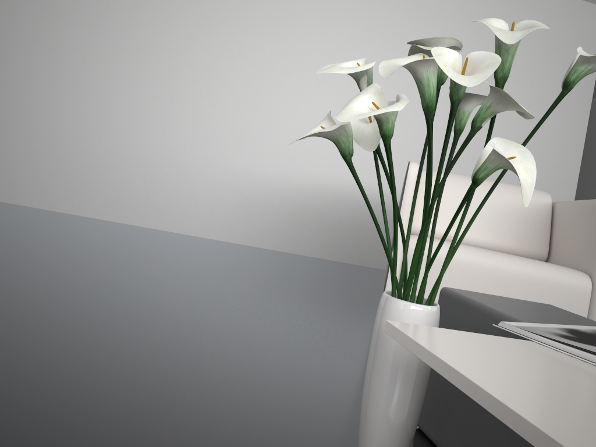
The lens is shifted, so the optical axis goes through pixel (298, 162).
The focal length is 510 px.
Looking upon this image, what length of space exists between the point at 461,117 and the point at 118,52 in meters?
3.05

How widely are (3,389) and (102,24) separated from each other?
299 cm

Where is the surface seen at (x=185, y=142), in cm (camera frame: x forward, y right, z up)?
(359, -79, 14)

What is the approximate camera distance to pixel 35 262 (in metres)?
1.91

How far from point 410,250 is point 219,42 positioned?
2.31m

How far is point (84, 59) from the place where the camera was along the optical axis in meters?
3.45

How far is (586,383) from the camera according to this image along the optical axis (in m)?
0.57

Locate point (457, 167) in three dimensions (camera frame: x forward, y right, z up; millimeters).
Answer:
(4038, 1259, -47)

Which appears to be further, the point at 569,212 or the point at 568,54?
the point at 568,54

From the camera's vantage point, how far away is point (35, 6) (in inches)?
133

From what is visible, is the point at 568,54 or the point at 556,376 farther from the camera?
the point at 568,54

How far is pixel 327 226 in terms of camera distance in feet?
12.5

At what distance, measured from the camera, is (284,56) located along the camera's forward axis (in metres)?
3.75

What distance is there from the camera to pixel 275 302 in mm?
2068

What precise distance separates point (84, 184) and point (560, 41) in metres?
3.88

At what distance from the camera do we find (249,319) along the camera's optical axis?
1732 mm

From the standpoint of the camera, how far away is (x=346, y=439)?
1.01 metres

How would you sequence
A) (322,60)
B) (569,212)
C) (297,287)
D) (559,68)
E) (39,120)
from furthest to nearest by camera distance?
(559,68) > (322,60) > (39,120) > (297,287) > (569,212)

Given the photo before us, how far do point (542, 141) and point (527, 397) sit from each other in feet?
13.6

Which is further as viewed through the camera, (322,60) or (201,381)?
(322,60)

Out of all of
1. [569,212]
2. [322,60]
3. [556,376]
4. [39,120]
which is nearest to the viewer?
[556,376]

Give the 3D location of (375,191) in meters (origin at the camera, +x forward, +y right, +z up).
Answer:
(3.89, 0.59, -0.22)

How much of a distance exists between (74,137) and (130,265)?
158 centimetres
